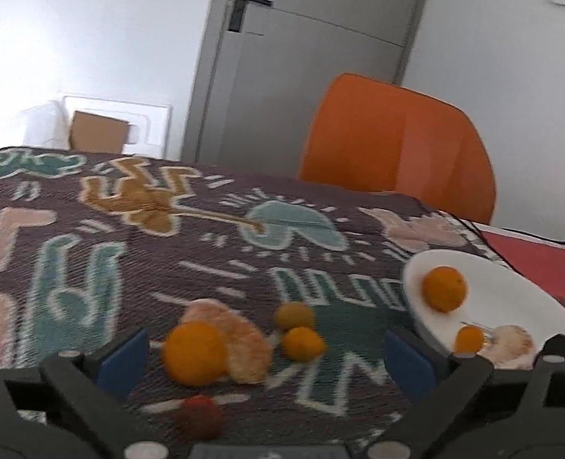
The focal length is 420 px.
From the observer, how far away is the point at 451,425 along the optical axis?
2.66 inches

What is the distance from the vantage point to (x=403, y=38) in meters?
1.672

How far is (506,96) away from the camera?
3.733 feet

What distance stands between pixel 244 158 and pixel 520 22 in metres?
1.247

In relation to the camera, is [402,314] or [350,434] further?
[402,314]

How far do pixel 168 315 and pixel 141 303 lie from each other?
0.85 inches

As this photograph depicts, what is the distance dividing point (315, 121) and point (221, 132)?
3.418 feet

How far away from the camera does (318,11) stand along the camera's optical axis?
155.1cm

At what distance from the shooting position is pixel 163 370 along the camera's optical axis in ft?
0.760

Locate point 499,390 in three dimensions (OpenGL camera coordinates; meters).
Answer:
(0.052, -0.038, -0.084)

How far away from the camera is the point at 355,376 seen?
266 millimetres

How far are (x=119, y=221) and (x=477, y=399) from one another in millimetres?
343

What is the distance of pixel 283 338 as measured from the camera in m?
0.269

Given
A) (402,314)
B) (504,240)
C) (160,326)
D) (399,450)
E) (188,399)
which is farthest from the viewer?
(504,240)

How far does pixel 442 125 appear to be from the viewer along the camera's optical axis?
88.0 centimetres

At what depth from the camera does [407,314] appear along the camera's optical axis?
0.353 metres

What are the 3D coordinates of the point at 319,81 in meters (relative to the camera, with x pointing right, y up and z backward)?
(0.160, 0.636, -1.701)

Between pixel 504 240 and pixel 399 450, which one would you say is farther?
pixel 504 240

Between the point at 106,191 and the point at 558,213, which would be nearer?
the point at 106,191

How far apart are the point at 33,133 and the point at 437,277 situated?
1532mm

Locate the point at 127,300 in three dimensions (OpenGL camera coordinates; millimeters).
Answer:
(-108, -49, -273)

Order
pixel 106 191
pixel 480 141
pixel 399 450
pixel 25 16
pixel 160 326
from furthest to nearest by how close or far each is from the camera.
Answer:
pixel 25 16
pixel 480 141
pixel 106 191
pixel 160 326
pixel 399 450

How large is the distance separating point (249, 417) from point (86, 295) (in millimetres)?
140
